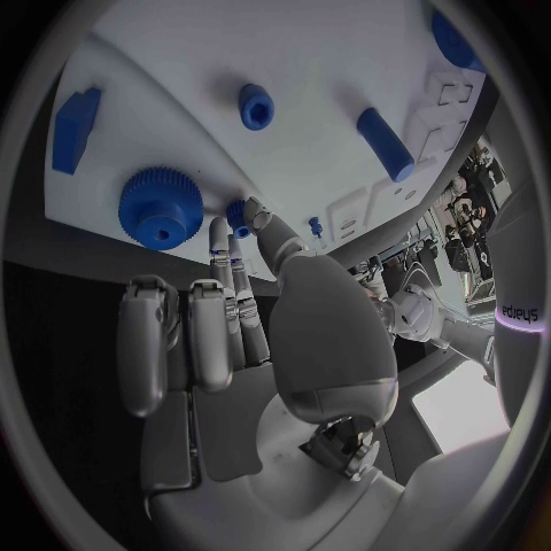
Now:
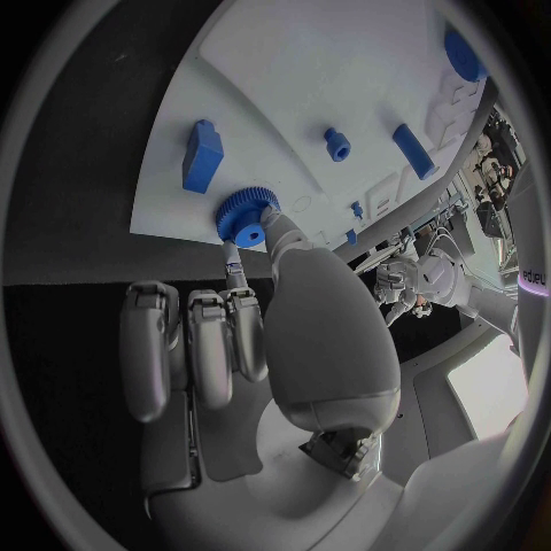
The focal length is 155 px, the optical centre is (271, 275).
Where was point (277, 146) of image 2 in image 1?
[183, 117]
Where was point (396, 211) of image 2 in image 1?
[364, 237]
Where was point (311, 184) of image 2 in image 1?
[245, 180]
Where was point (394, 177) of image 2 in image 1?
[362, 193]
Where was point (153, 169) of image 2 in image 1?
out of view
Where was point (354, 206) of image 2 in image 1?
[312, 221]
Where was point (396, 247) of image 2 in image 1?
[364, 275]
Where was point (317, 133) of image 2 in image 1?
[227, 93]
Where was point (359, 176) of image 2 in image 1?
[314, 179]
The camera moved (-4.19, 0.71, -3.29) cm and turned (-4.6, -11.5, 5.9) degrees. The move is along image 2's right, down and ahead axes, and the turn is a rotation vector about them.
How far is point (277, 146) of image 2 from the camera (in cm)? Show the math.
In image 1: (183, 117)
Lens distortion: too large to triangulate
Estimated depth ≈ 8.9 cm
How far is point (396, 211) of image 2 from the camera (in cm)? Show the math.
In image 1: (364, 237)
Lens distortion: too large to triangulate
Estimated depth ≈ 31.3 cm
